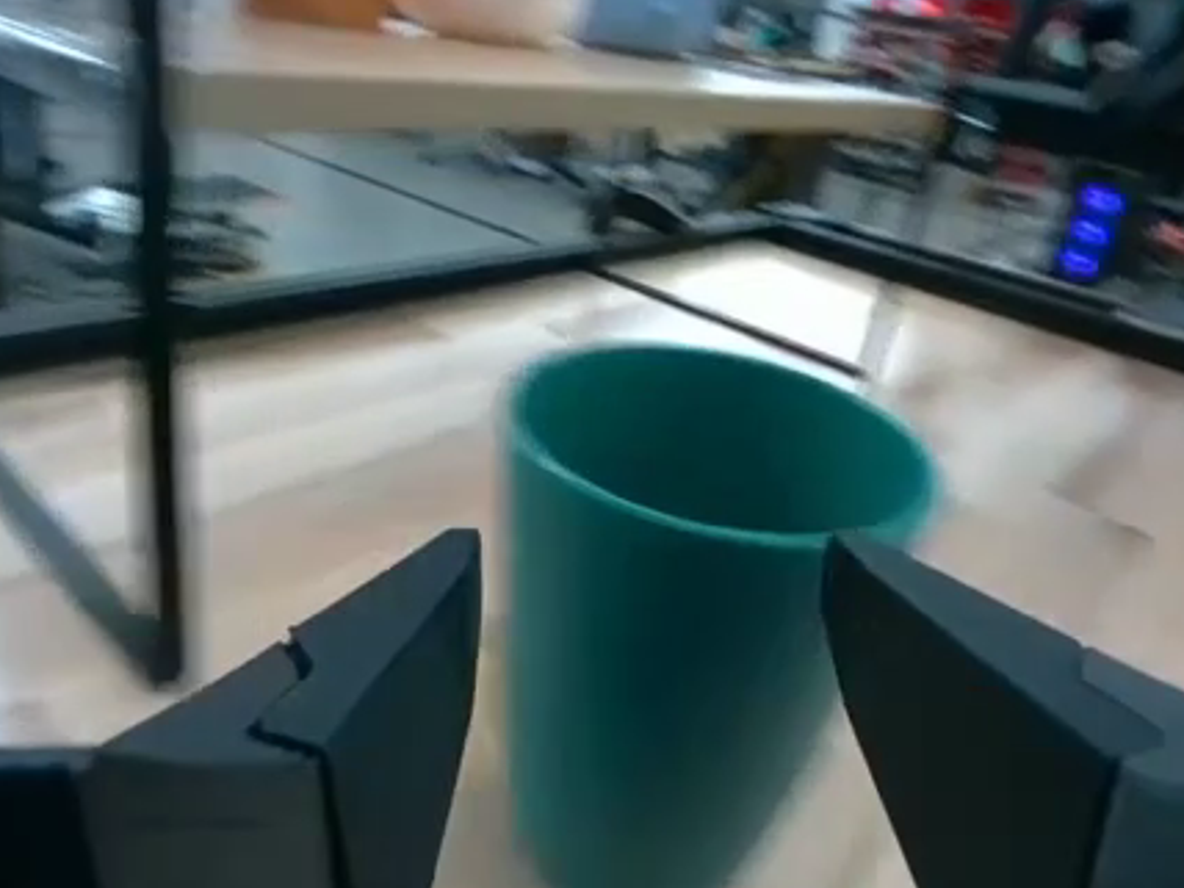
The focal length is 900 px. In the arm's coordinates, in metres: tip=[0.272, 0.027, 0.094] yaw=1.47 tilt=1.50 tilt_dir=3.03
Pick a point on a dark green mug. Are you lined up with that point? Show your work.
Dark green mug: pixel (706, 609)
Going straight down, the gripper lands: below the image
Offset right in the image ≈ 0.014 m
Offset up in the image ≈ 0.020 m
Image right, in the arm's axes = (cos(yaw), sin(yaw)) = (cos(1.47), sin(1.47)) = (0.101, 0.995)
Image up, in the arm's axes = (-sin(yaw), cos(yaw)) = (-0.995, 0.101)
Move = offset right × image right + offset up × image up = 0.014 × (0.101, 0.995) + 0.020 × (-0.995, 0.101) = (-0.018, 0.016) m
New position = tip + move = (0.272, 0.027) + (-0.018, 0.016) = (0.254, 0.043) m
Distance to move = √((-0.018)² + 0.016²) = 0.024 m
Lined up (within 0.02 m)? 0.024 ≥ 0.02, so no
